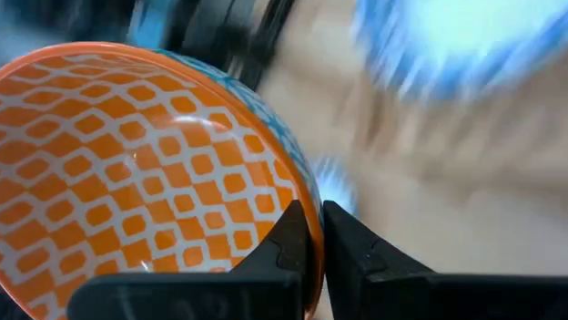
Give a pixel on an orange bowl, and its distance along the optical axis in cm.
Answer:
(147,170), 14.7 cm

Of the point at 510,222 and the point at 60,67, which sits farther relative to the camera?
the point at 510,222

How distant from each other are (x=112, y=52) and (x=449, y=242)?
14.68 inches

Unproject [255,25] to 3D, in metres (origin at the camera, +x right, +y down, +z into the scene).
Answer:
(-0.073, -0.340, 0.756)

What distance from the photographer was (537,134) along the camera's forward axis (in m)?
0.294

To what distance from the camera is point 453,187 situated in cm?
34.6

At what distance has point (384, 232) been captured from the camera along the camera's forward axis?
15.93 inches

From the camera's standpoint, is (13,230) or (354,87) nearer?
(13,230)

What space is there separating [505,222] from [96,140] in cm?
36.5

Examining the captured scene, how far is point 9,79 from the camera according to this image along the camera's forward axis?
3.96 inches

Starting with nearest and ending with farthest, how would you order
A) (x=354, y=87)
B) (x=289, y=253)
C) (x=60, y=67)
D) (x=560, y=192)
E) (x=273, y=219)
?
(x=289, y=253), (x=60, y=67), (x=273, y=219), (x=560, y=192), (x=354, y=87)

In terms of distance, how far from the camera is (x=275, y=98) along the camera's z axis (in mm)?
689

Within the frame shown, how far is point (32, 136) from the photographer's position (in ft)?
0.404

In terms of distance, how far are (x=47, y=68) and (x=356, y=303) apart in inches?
4.84

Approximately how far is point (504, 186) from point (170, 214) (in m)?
0.331

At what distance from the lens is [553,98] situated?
0.290m

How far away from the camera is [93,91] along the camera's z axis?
12.1cm

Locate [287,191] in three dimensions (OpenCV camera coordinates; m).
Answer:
(0.001, 0.014, 0.129)
